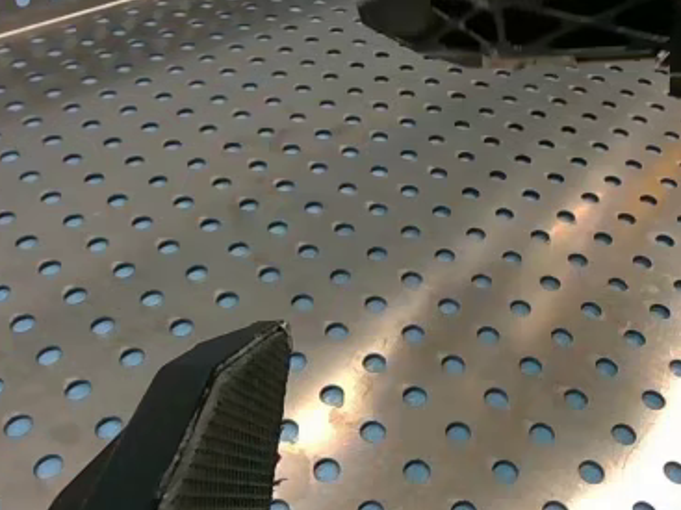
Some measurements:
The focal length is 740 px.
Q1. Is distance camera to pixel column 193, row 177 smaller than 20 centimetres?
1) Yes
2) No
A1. 2

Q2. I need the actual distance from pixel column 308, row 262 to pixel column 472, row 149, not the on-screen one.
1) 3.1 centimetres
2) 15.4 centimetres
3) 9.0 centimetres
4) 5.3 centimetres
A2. 3

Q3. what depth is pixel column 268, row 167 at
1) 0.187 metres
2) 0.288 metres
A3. 2

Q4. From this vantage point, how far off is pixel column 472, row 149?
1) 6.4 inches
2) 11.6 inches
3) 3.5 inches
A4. 2

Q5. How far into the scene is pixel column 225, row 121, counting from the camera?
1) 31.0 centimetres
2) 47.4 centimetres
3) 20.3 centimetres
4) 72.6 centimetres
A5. 1

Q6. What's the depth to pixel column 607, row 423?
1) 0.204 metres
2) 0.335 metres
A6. 1

